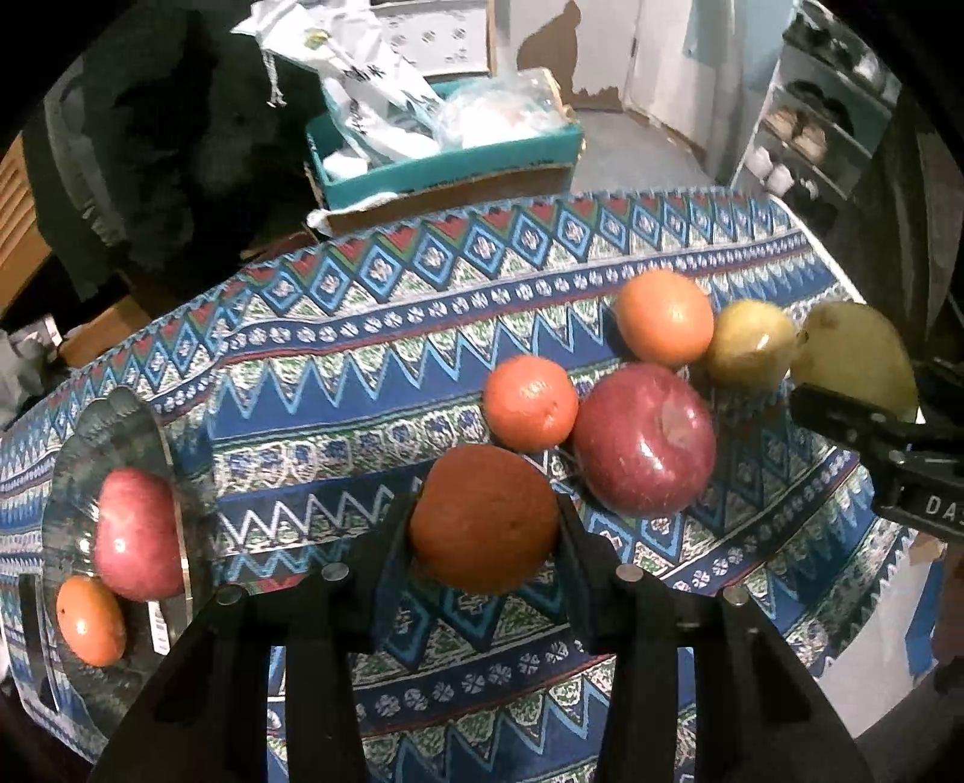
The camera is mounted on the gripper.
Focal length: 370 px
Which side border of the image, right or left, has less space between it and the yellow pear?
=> right
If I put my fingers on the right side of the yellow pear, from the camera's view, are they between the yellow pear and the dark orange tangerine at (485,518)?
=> no
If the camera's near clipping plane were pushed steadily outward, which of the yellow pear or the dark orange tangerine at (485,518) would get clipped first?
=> the dark orange tangerine
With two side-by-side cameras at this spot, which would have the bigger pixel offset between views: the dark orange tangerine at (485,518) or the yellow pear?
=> the dark orange tangerine
